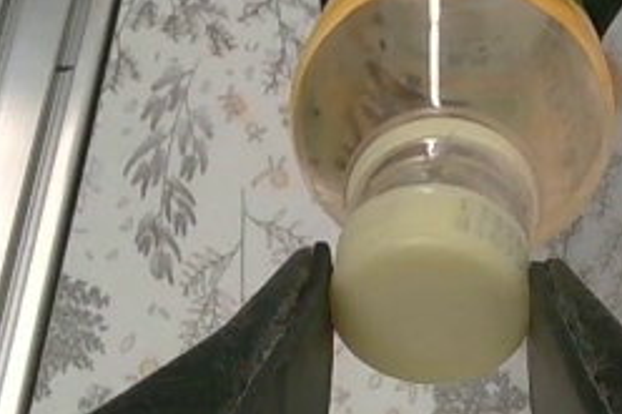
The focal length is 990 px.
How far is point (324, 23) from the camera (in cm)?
17.6
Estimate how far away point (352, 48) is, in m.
0.172
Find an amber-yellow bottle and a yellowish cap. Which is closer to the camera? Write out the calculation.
Amber-yellow bottle: at (450, 56), depth ≈ 17.0 cm
Yellowish cap: at (437, 284), depth ≈ 14.0 cm
Compare the depths: 14.0 < 17.0
Closer: yellowish cap
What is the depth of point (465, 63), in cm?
17.0
